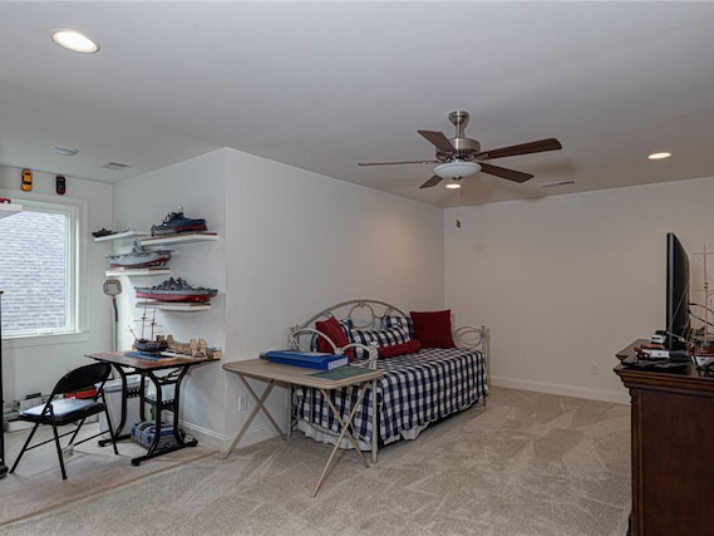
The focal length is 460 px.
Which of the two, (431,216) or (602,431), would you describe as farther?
(431,216)

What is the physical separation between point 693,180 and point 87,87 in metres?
5.21

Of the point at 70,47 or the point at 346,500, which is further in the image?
the point at 346,500

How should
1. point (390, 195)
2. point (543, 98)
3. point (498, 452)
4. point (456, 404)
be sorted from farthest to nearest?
point (390, 195)
point (456, 404)
point (498, 452)
point (543, 98)

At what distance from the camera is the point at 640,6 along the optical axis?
171 centimetres

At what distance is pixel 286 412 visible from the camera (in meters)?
4.01

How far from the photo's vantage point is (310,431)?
151 inches

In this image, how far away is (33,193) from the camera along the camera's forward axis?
14.6 ft

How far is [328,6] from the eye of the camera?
1.74 m

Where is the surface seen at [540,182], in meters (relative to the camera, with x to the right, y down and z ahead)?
(1.89, -0.88, 4.74)

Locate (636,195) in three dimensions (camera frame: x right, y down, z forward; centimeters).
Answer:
(298, -78, 486)

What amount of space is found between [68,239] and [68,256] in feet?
0.58

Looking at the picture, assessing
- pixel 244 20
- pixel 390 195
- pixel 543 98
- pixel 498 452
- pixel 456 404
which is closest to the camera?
pixel 244 20

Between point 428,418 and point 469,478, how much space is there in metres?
0.87

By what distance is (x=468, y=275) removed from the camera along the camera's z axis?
6080 millimetres

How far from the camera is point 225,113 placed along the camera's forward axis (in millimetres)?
2905

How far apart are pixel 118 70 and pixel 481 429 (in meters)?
3.74

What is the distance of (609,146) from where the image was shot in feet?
11.4

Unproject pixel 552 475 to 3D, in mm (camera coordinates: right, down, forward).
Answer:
(1329, 1404, 3111)

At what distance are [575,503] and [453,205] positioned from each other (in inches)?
158

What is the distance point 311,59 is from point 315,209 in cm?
228

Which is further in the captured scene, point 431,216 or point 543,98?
point 431,216

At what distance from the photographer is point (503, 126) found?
3054 millimetres
